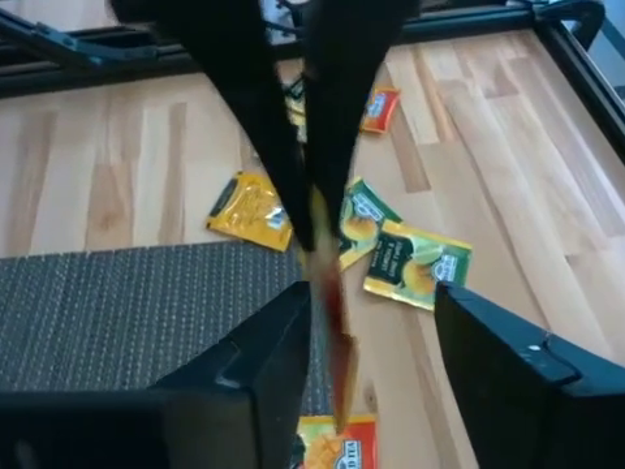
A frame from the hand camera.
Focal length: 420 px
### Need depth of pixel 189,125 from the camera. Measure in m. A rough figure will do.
0.43m

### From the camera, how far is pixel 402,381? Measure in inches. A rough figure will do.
12in

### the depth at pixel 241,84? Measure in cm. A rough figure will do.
10cm

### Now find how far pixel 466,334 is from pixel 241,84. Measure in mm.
75mm

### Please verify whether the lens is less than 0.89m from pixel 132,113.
Yes

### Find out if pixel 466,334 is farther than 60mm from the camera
Yes

